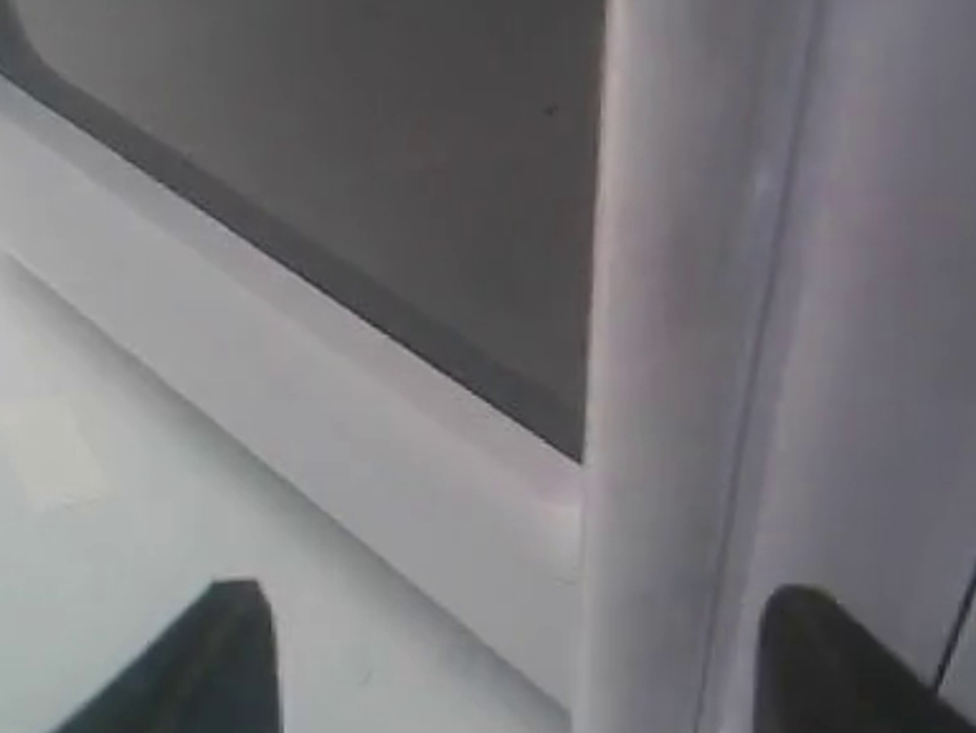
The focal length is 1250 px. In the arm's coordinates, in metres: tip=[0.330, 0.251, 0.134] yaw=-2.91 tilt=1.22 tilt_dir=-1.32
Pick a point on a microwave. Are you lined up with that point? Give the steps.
Microwave: at (632, 191)
Where the gripper would land if it went straight down: below the image
Offset right in the image ≈ 0.013 m
Offset up in the image ≈ 0.039 m
Image right, in the arm's axes = (cos(yaw), sin(yaw)) = (cos(-2.91), sin(-2.91)) = (-0.973, -0.230)
Image up, in the arm's axes = (-sin(yaw), cos(yaw)) = (0.230, -0.973)
Move = offset right × image right + offset up × image up = 0.013 × (-0.973, -0.230) + 0.039 × (0.230, -0.973) = (-0.004, -0.041) m
Target = tip + move = (0.330, 0.251) + (-0.004, -0.041) = (0.326, 0.210) m
Length of the move = √((-0.004)² + (-0.041)²) = 0.041 m
Lined up (within 0.02 m)? 0.041 ≥ 0.02, so no
